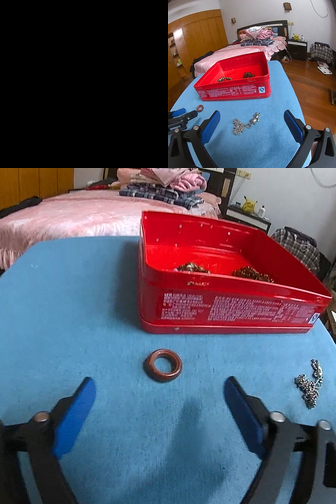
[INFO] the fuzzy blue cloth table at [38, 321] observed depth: 16 centimetres
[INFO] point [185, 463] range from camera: 11 centimetres
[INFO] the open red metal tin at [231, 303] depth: 16 centimetres
